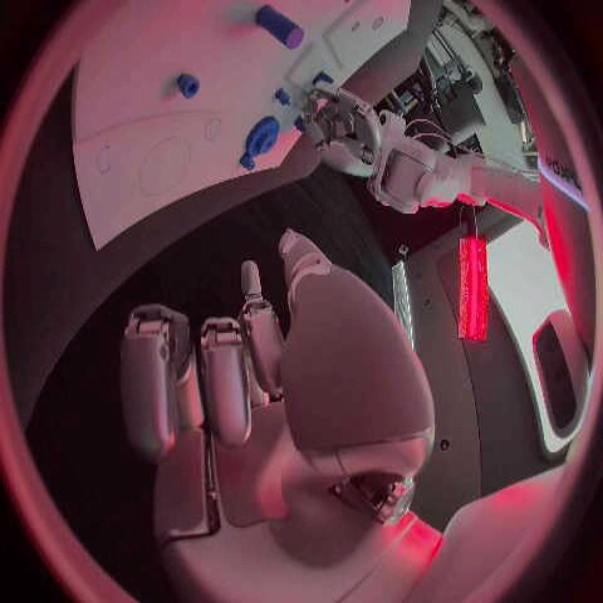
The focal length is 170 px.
Camera distance of pixel <283, 170> in centimetres? It's roughly 45.0 centimeters from the lens.
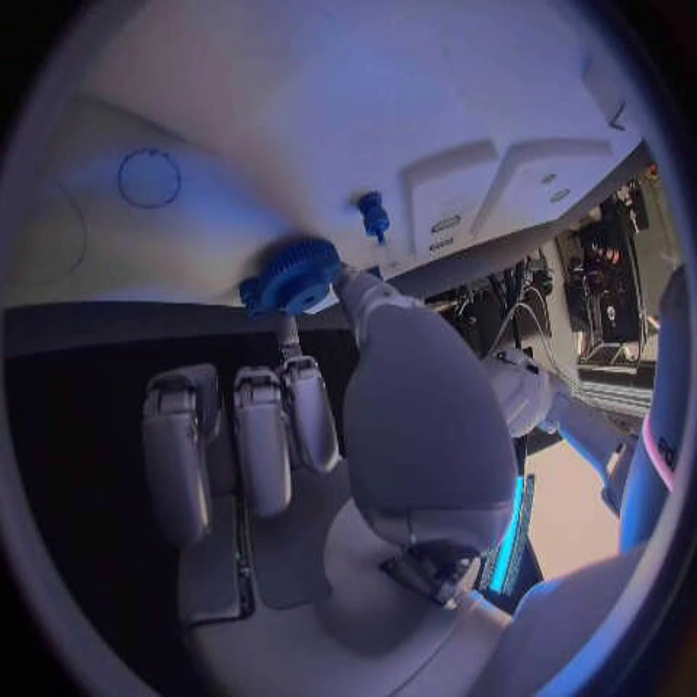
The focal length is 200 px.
Camera distance of the small blue peg at <372, 217> in centimetres? It's roughly 9.4 centimeters from the lens.
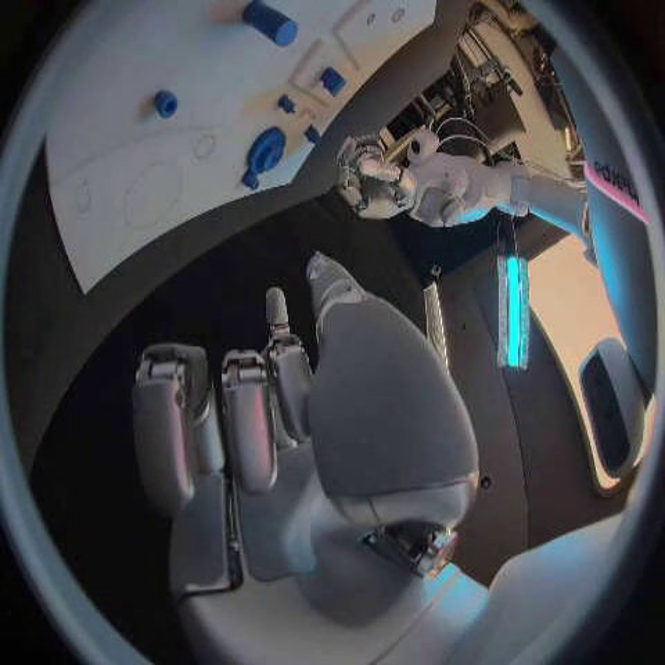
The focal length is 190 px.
Camera distance of pixel <308, 130> in centimetres? It's roughly 23.4 centimeters from the lens.
